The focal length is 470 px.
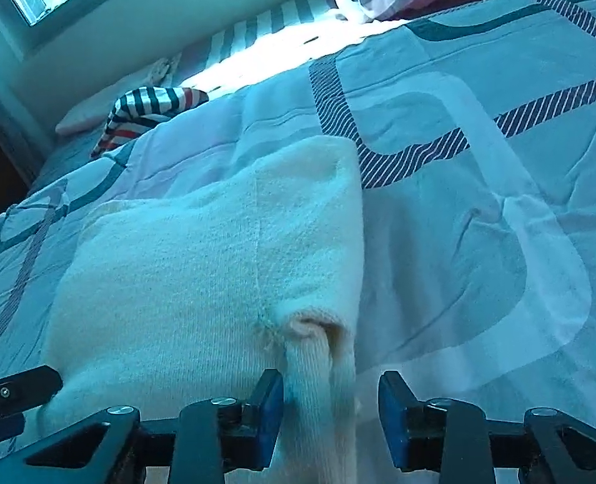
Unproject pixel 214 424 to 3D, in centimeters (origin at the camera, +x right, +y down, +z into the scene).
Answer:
(-1.6, 3.4, 8.3)

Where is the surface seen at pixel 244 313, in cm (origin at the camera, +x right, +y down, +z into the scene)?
(-2.2, 3.0, 19.1)

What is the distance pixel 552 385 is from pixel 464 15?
14.28 inches

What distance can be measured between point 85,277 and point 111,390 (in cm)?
9.7

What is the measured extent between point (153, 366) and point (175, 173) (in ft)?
0.757

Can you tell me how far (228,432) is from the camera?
3.61 inches

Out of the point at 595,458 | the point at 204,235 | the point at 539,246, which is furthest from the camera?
the point at 204,235

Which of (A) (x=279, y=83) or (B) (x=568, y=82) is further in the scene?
(A) (x=279, y=83)

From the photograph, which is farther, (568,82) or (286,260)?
(568,82)

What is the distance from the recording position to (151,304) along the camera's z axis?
219mm

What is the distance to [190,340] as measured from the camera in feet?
0.642

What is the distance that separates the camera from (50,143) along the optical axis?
1968 mm

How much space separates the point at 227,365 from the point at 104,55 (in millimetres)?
2053

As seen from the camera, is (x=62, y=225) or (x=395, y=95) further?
(x=62, y=225)

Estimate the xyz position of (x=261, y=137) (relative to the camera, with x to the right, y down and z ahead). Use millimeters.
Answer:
(-30, -83, 366)

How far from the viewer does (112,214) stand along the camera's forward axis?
302 millimetres

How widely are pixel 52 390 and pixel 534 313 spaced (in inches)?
8.30

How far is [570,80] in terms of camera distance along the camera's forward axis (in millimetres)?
260

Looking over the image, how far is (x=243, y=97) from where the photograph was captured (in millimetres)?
443

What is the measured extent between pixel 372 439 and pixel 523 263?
0.334 ft

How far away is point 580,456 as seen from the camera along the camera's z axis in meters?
0.067

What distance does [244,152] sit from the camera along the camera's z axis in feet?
1.185

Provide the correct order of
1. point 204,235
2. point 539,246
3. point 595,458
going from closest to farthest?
point 595,458, point 539,246, point 204,235
